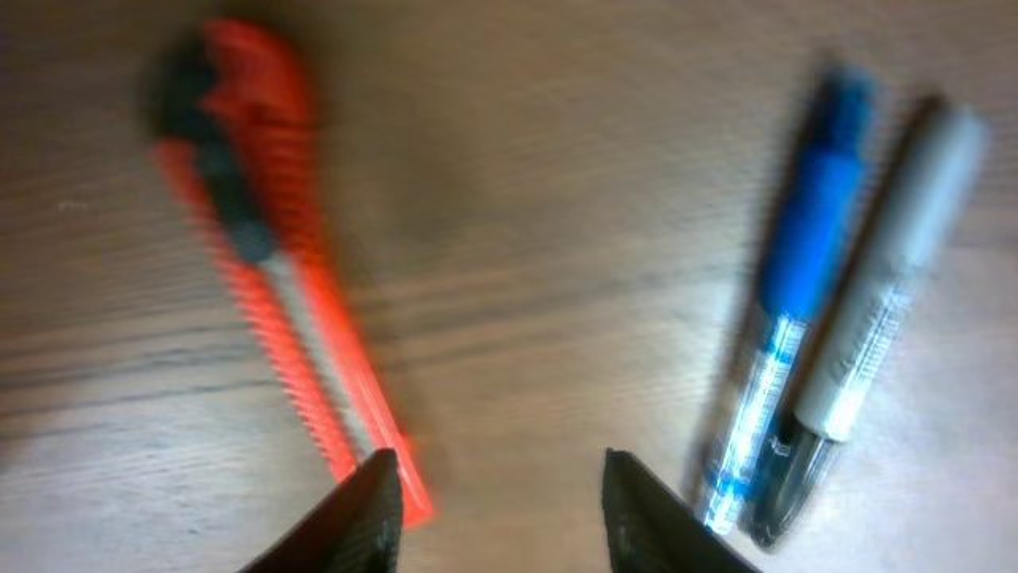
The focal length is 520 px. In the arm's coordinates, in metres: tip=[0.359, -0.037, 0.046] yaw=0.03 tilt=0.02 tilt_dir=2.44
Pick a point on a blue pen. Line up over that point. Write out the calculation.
Blue pen: at (804, 260)
Going straight down, the gripper lands at: (507, 327)
Error right in the picture ~ 0.073 m
Error up in the picture ~ 0.025 m
Picture right, in the arm's axes = (cos(yaw), sin(yaw)) = (cos(0.03), sin(0.03)) = (1.000, 0.030)
Picture up, in the arm's axes = (-sin(yaw), cos(yaw)) = (-0.030, 1.000)
Move = error right * picture right + error up * picture up = 0.073 * (1.000, 0.030) + 0.025 * (-0.030, 1.000) = (0.072, 0.027) m
Target = tip + move = (0.359, -0.037) + (0.072, 0.027) = (0.431, -0.010) m
Distance to move = sqrt(0.072**2 + 0.027**2) = 0.077 m
Lined up before moving (within 0.02 m)? 0.077 >= 0.02, so no
